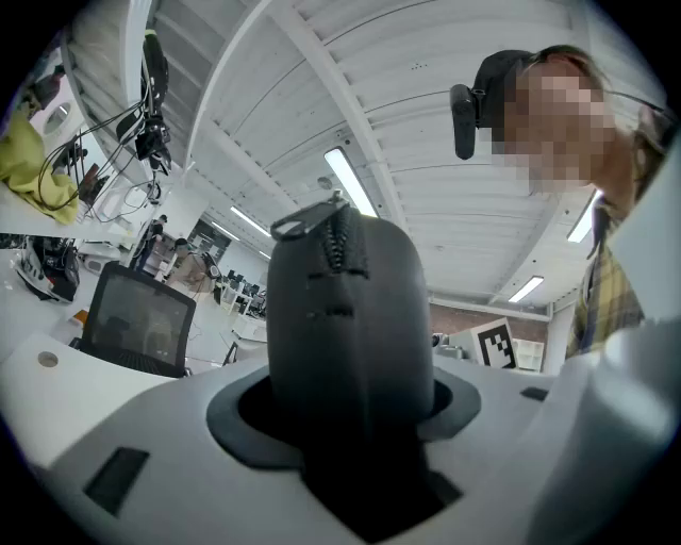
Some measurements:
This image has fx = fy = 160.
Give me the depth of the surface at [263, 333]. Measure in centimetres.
320 cm

